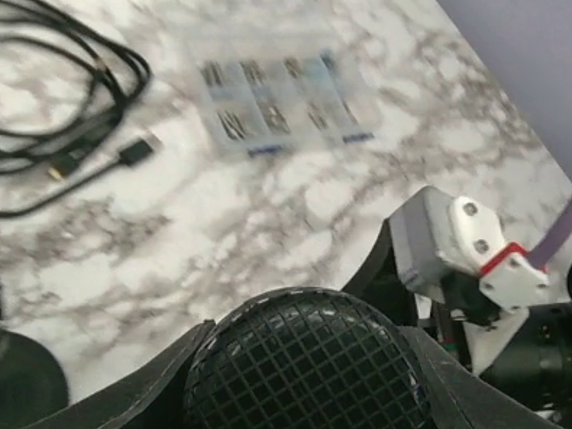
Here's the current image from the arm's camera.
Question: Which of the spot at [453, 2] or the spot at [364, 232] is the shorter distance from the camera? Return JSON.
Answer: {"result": "spot at [364, 232]"}

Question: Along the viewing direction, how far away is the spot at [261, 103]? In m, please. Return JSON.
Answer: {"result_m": 0.621}

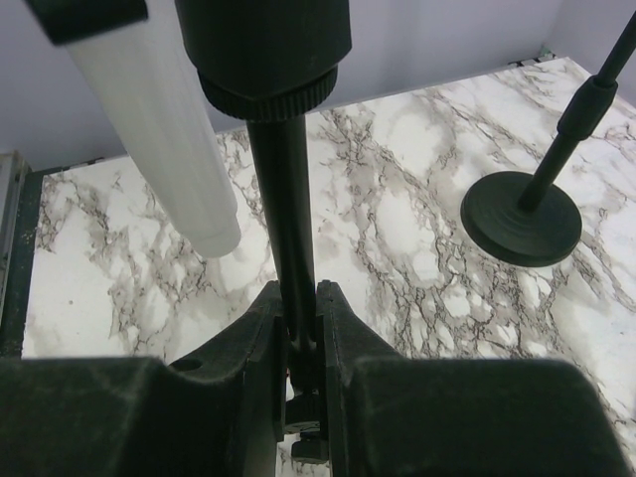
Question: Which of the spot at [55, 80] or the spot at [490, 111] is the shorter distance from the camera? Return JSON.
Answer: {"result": "spot at [55, 80]"}

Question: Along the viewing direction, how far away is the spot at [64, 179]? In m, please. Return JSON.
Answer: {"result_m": 0.434}

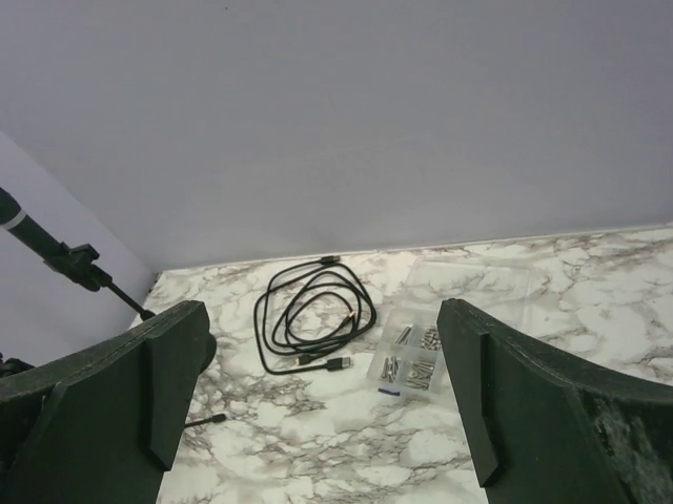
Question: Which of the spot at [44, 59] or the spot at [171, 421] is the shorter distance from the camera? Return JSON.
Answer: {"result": "spot at [171, 421]"}

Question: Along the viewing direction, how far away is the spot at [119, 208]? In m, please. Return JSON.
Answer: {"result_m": 0.933}

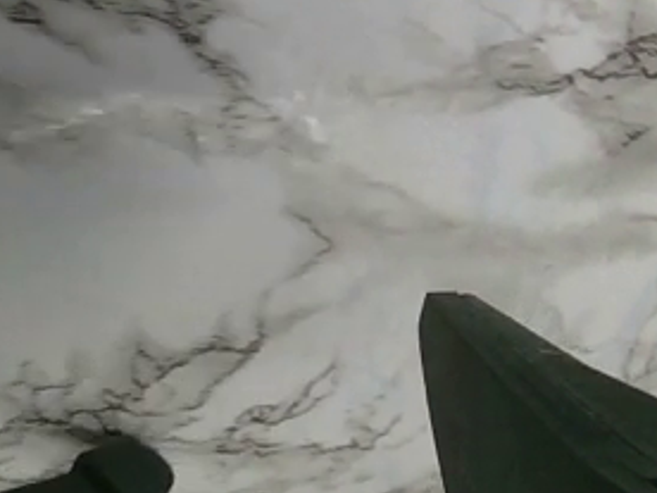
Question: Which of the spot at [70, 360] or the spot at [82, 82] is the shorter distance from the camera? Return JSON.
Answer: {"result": "spot at [82, 82]"}

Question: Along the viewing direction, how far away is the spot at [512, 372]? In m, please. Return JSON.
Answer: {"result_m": 0.110}

